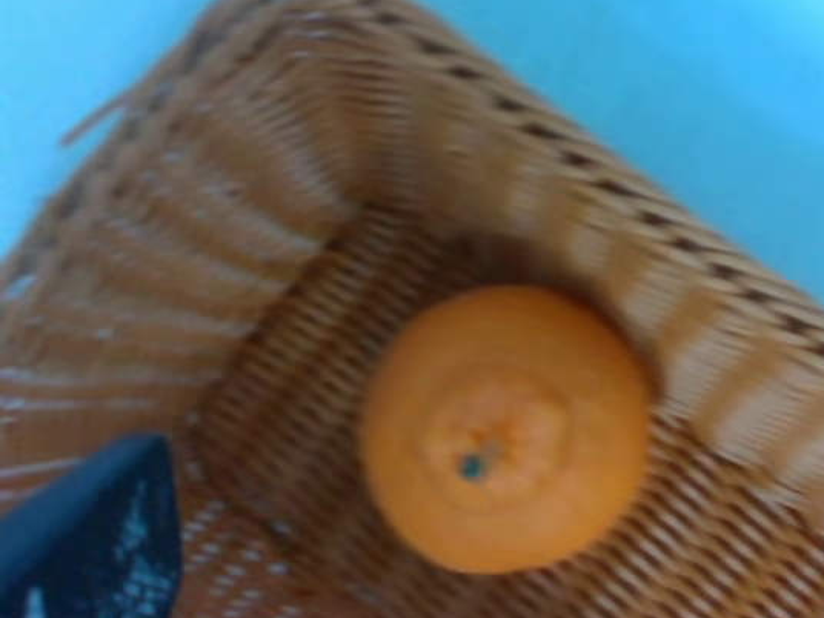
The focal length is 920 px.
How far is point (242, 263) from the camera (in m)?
0.288
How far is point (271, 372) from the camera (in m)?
0.317
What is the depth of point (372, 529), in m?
0.308
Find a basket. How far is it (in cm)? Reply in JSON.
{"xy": [323, 166], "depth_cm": 28.8}
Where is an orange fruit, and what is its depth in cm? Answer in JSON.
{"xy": [503, 435], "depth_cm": 25.2}
